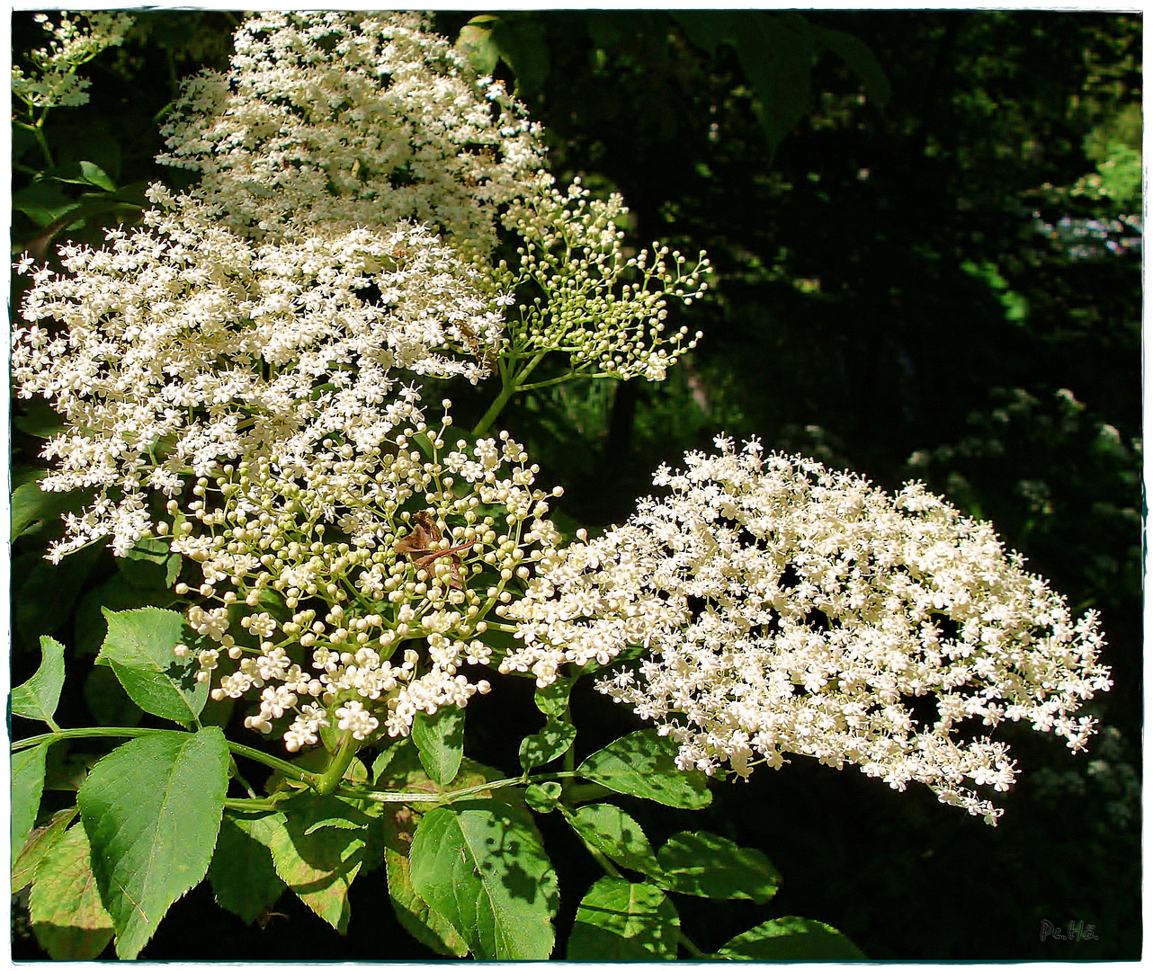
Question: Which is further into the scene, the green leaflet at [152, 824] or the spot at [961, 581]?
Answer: spot at [961, 581]

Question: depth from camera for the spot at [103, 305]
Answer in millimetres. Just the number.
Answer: 335

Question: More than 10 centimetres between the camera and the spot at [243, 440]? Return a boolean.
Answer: true

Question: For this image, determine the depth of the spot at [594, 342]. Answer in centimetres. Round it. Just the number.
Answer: 40

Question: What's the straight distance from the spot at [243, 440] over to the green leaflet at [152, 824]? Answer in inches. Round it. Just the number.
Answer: 5

